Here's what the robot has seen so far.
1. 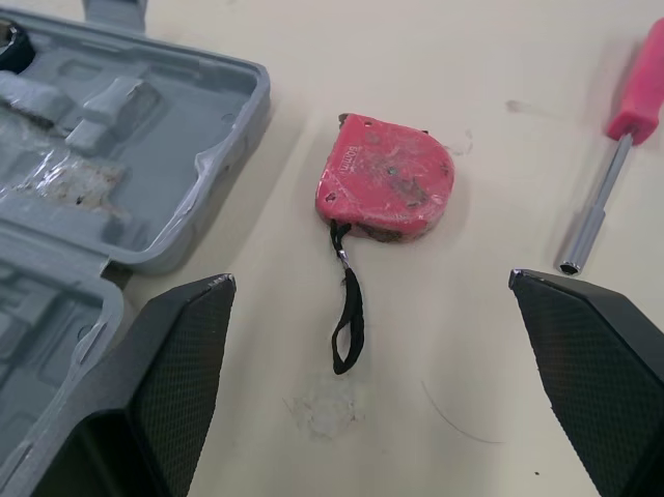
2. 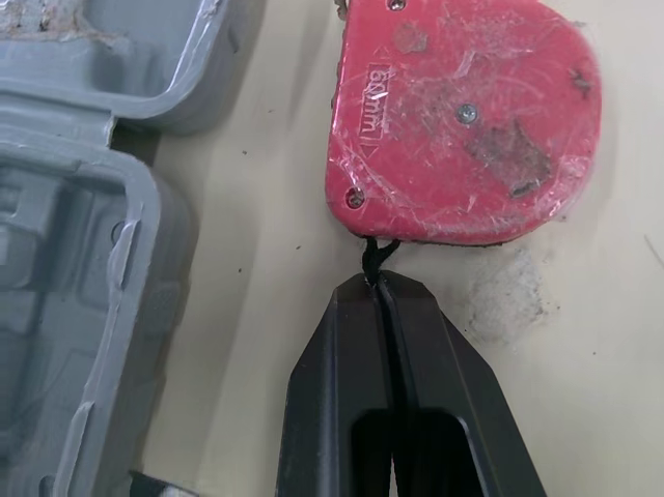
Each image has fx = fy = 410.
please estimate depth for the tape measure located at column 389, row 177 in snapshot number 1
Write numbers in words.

Eighteen centimetres.

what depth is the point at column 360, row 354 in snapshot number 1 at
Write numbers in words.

Sixteen centimetres.

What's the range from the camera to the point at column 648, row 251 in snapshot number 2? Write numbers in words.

Nine centimetres.

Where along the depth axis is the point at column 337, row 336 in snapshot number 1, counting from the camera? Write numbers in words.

Sixteen centimetres.

